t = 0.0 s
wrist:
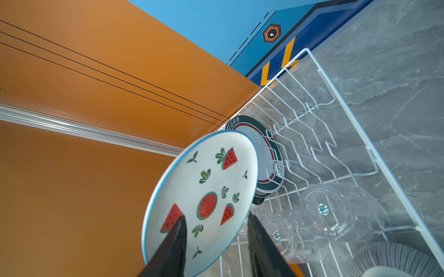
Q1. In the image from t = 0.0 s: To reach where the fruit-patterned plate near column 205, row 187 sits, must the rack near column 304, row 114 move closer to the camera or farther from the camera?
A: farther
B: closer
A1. B

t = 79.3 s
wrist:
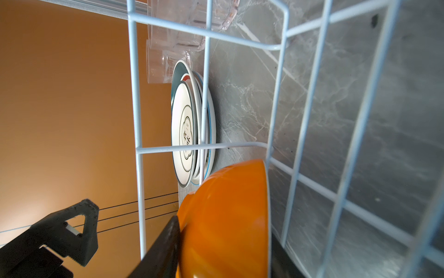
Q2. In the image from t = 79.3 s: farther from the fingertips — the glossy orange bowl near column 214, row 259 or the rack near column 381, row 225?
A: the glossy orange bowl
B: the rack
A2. B

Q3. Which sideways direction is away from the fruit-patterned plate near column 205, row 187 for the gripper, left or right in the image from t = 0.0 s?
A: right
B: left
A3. A

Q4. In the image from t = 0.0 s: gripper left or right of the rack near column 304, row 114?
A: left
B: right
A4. A

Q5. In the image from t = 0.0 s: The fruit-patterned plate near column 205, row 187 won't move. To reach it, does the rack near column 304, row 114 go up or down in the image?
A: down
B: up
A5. A

